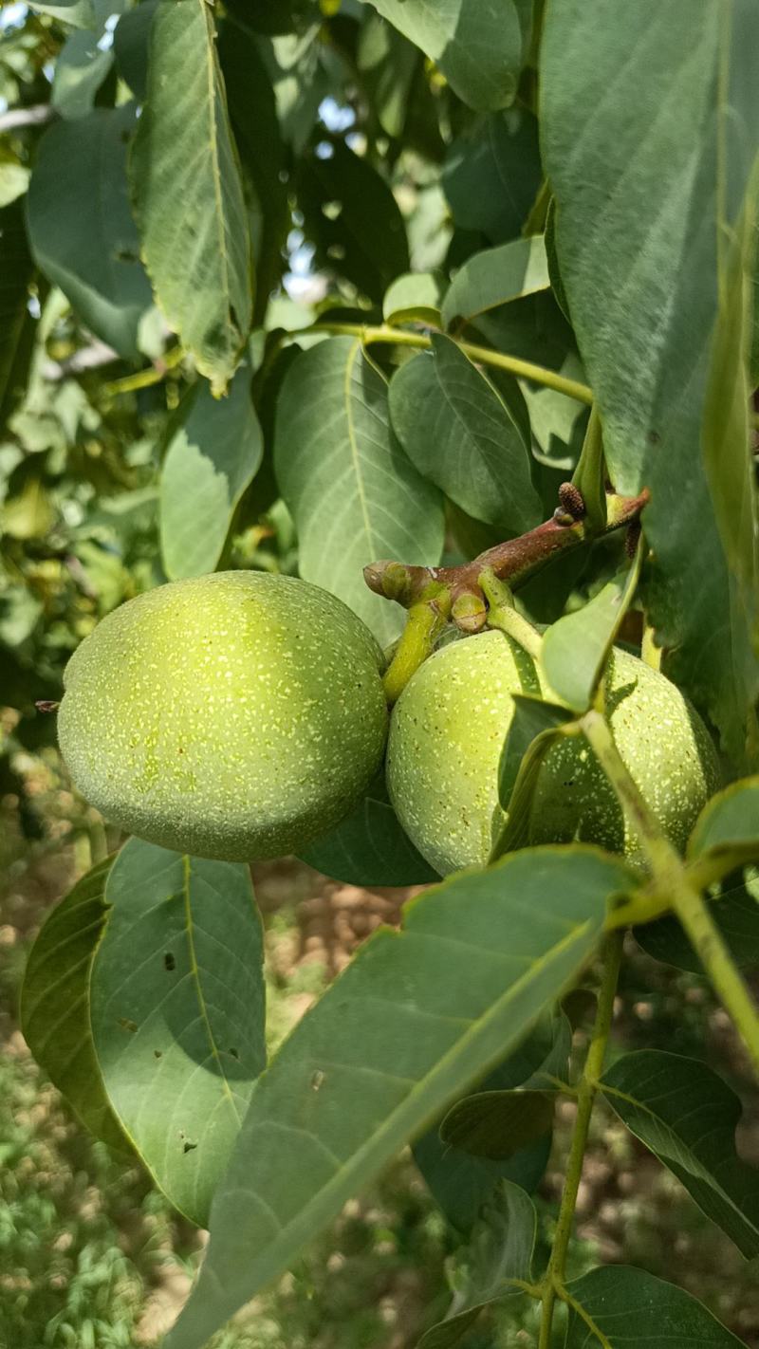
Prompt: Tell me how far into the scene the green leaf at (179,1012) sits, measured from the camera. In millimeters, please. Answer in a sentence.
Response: Relative to the camera, the green leaf at (179,1012) sits at a depth of 257 mm.

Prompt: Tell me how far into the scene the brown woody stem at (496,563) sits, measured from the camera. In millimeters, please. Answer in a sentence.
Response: Relative to the camera, the brown woody stem at (496,563) sits at a depth of 237 mm.

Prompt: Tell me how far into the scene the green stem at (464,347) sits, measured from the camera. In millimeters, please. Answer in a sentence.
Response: Relative to the camera, the green stem at (464,347) sits at a depth of 276 mm.

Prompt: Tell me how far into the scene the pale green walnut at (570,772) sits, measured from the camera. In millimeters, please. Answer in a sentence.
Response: Relative to the camera, the pale green walnut at (570,772) sits at a depth of 207 mm.

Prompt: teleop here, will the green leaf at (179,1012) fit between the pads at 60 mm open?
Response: Yep

